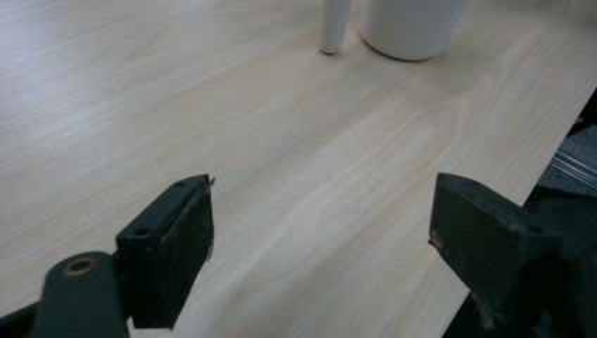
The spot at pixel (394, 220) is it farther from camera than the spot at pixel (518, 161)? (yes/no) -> no
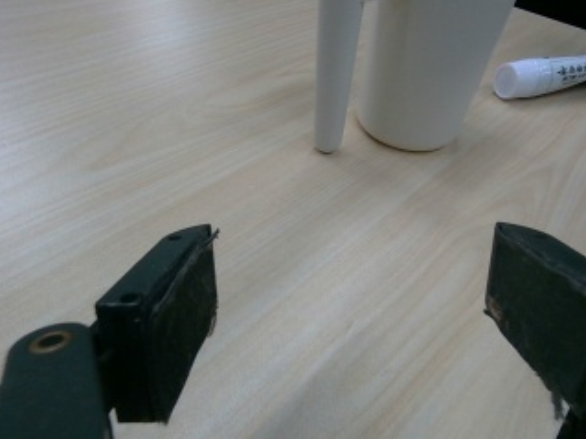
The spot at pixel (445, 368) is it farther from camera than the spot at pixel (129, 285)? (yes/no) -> yes
